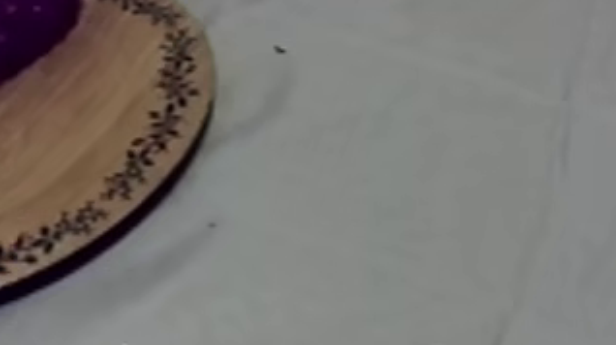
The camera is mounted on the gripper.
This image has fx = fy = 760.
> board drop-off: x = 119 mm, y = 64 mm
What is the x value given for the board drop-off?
119 mm
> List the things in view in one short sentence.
There is a wooden board with a dark leafy border, part of a purple item with pale dots on it, and a pale cloth with a couple of dark specks.
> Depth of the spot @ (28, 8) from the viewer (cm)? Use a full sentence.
The estimated depth of the spot @ (28, 8) from the camera is 38 cm.
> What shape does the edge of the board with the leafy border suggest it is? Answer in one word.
Round
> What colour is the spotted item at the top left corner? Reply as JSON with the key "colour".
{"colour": "purple"}
